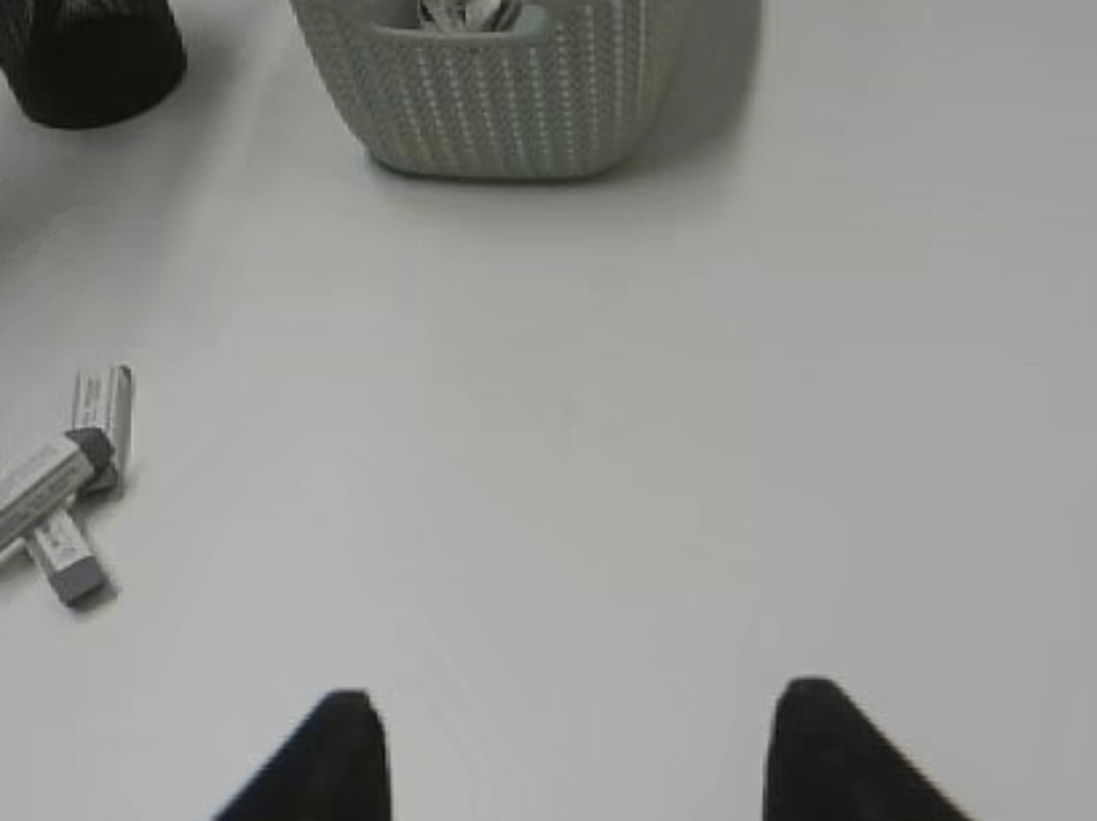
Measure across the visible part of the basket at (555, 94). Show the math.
Physical size ~ 13.9 cm
Edge pixels: (311, 49), (678, 49)
Apparent size = 678 - 311 = 367 px
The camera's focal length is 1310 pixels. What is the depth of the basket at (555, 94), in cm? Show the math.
Depth = focal length * physical size / apparent size = 1310 * 13.9 / 367 = 49.6 cm
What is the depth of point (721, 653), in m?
0.394
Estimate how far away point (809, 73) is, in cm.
56.7
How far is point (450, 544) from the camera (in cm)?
42.7
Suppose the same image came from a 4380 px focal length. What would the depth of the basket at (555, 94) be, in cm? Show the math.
Depth = focal length * physical size / apparent size = 4380 * 13.9 / 367 = 165.9 cm
